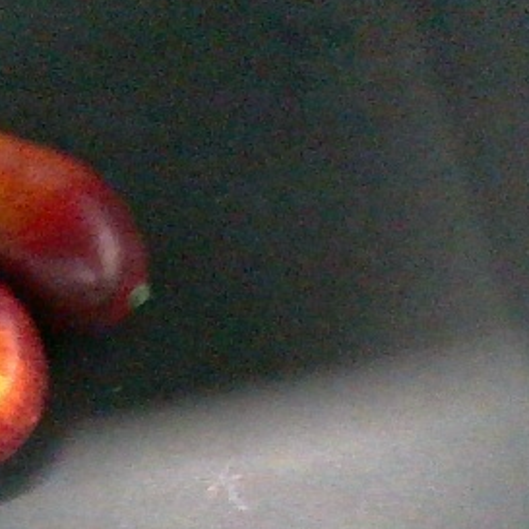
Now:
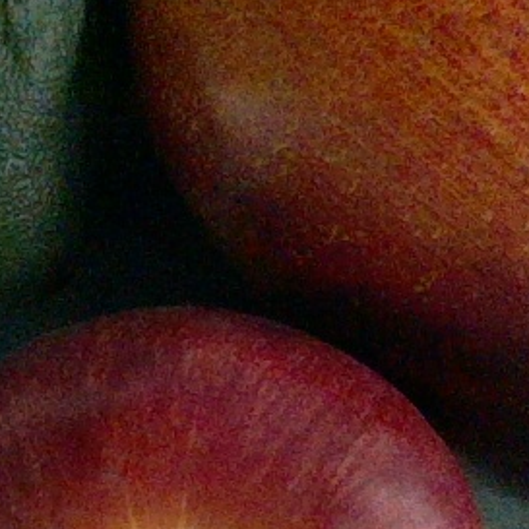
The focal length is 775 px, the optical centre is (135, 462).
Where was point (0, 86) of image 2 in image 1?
out of view
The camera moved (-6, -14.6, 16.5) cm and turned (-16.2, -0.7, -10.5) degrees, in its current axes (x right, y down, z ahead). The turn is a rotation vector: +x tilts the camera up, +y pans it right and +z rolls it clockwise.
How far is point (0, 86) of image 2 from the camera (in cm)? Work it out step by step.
Match in image 1: out of view, so can't triangulate
Depth ≈ 9.7 cm
